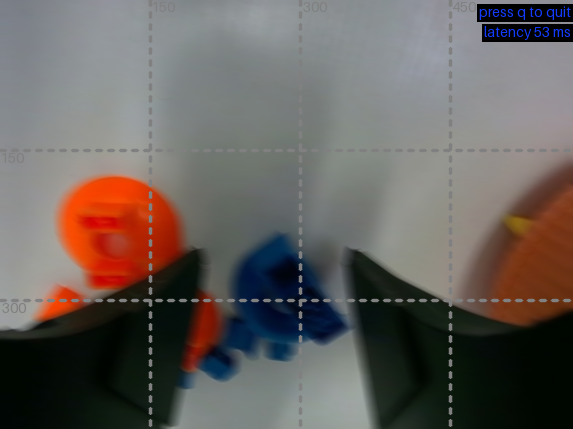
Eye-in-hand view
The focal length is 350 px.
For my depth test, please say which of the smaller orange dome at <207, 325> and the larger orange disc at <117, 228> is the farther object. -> The smaller orange dome.
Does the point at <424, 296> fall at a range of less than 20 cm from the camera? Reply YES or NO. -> YES.
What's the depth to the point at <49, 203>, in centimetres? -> 13.8 cm.
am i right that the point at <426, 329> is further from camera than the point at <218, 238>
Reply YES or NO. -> NO.
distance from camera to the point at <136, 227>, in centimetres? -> 13.5 cm.
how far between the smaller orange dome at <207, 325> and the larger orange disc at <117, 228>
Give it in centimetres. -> 6.3 cm.
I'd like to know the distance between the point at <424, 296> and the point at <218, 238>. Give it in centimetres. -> 9.0 cm.
